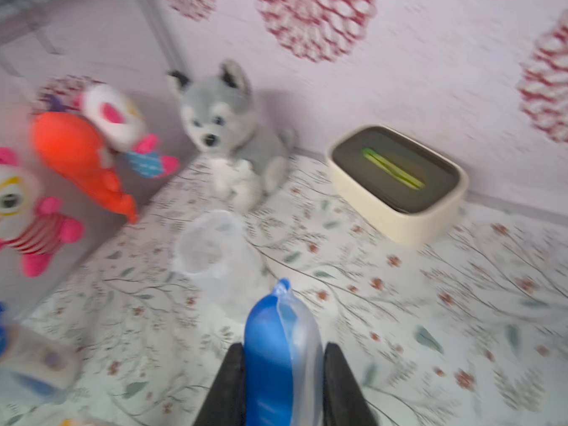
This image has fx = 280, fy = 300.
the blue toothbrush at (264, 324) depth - 8.9cm
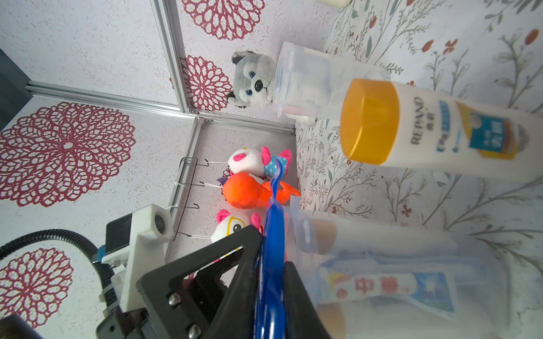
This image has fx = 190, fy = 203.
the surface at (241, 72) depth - 41.0cm
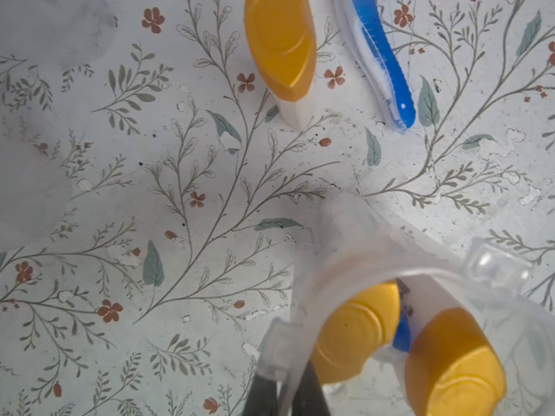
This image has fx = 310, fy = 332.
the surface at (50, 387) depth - 27.2cm
